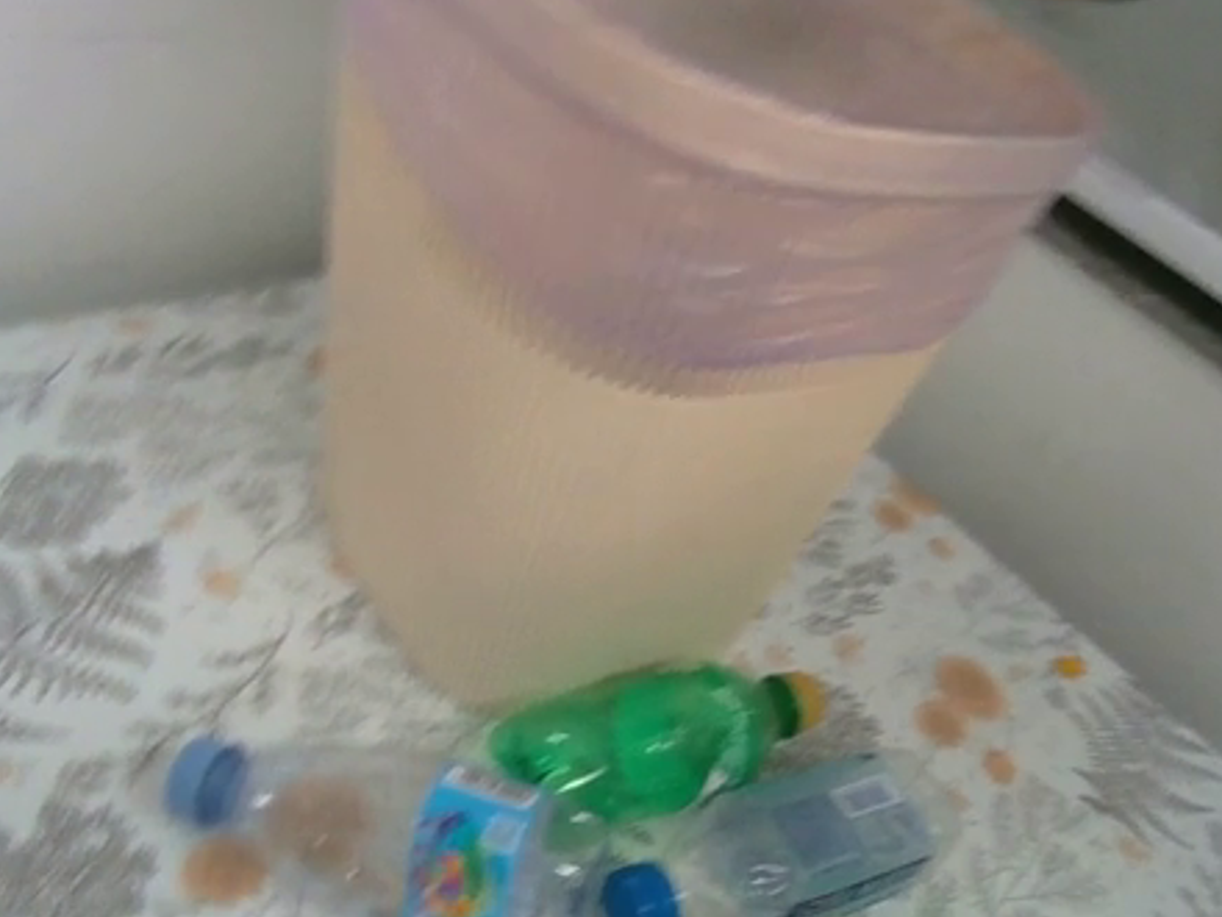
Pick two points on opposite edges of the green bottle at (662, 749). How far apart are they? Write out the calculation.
Actual size ≈ 6.3 cm
Opposite edges: (646, 672), (675, 813)
Size in pixels = √((675 - 646)² + (813 - 672)²) = 144 px
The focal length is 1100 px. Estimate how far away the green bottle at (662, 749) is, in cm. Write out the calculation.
Depth = focal length · actual size / size in pixels = 1100 · 6.3 / 144 = 48.1 cm
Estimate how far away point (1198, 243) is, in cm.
68.4
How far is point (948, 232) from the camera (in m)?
0.35
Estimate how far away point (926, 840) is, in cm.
47.1
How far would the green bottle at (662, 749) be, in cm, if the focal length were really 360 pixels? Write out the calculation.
Depth = focal length · actual size / size in pixels = 360 · 6.3 / 144 = 15.8 cm
